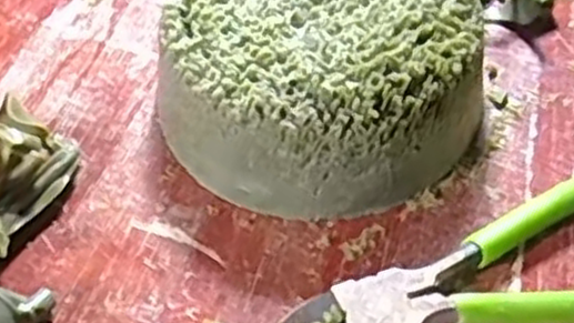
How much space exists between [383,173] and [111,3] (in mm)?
139

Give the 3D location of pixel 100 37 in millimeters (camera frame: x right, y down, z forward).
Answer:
(-71, -47, 312)

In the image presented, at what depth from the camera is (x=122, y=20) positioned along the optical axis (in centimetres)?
31.7

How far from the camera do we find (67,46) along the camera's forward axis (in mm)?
309

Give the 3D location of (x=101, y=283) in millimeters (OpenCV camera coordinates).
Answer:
(-56, 37, 250)

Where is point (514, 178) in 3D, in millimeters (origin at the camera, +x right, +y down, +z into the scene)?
(75, 5, 271)

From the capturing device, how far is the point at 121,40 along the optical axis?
31.0cm

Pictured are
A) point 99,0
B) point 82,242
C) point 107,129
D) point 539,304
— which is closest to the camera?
point 539,304

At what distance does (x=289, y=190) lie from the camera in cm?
25.3

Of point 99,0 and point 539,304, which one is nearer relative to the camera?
point 539,304

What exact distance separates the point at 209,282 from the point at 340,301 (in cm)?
4.1

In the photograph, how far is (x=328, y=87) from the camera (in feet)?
0.777

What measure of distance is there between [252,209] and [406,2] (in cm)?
8.1

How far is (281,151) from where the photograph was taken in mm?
243

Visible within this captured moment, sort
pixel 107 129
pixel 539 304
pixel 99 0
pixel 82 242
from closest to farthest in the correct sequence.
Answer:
pixel 539 304 < pixel 82 242 < pixel 107 129 < pixel 99 0

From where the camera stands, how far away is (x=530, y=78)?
298 mm

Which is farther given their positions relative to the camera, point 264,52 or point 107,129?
point 107,129

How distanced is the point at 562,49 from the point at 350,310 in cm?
14.0

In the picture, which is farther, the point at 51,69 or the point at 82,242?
the point at 51,69

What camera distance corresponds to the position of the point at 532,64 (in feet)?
0.989

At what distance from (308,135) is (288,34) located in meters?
0.034

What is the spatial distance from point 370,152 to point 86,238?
0.093 m

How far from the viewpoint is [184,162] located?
274 millimetres
